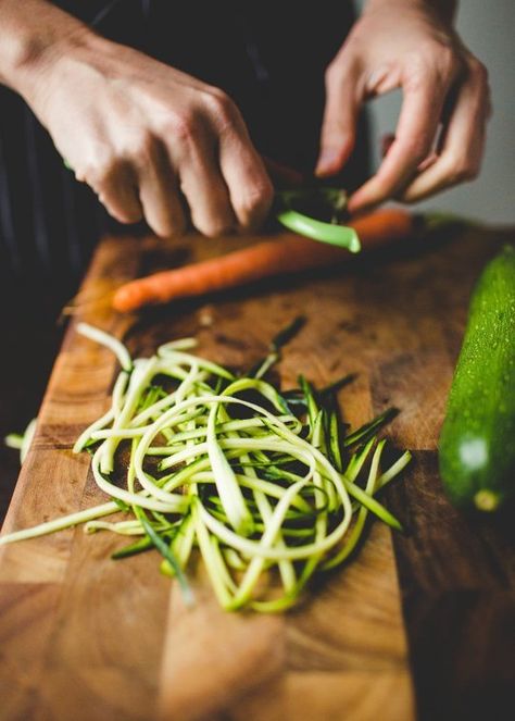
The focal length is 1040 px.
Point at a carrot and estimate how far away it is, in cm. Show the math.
Pixel: (259, 262)
Edge pixels: (113, 301), (413, 221)
Span in the image = √((413 - 113)² + (301 - 221)²) = 310 px
True span ≈ 18.0 cm
Depth = focal length × true span / span in the image = 1040 × 18.0 / 310 = 60.4 cm
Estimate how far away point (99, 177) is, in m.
0.482
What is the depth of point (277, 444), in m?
0.462
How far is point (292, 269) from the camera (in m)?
0.610
